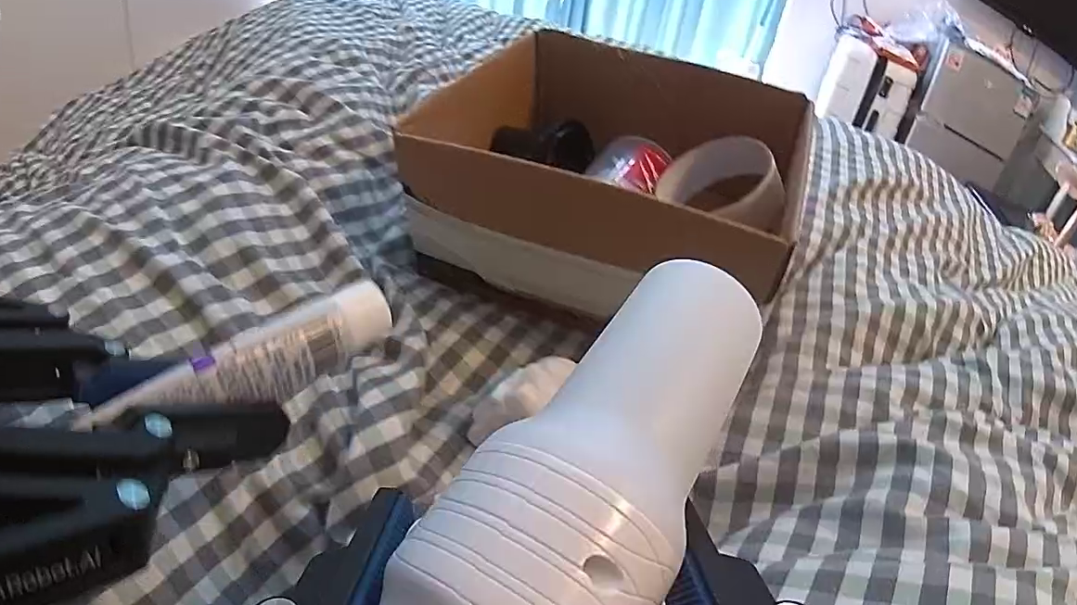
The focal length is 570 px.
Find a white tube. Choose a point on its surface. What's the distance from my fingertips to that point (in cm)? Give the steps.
Where the fingertips would meet: at (538, 512), depth ≈ 12.9 cm
White tube: at (542, 564), depth ≈ 8.0 cm
Ahead = object depth - fingertip depth = 8.0 - 12.9 = -4.9 cm
Right of the fingertips ≈ 0.0 cm
Down from the fingertips ≈ -0.6 cm
Total distance = √(ahead² + right² + down²) = √((-4.9)² + 0.0² + (-0.6)²) = 4.9 cm
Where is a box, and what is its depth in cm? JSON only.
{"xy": [546, 233], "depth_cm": 29.1}
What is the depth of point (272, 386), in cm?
15.4
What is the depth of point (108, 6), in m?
0.536
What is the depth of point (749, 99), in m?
0.362
